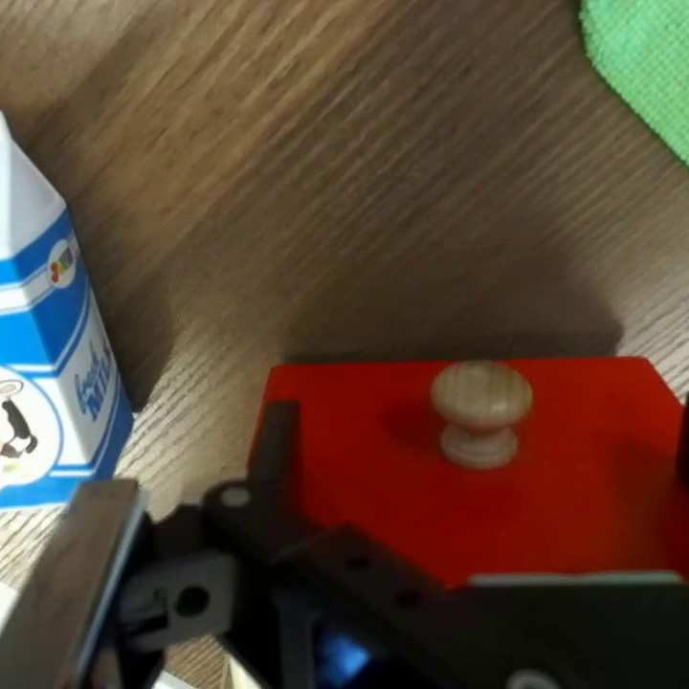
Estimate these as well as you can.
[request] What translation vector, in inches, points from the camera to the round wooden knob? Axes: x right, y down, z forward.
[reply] (1.0, 0.4, 6.6)
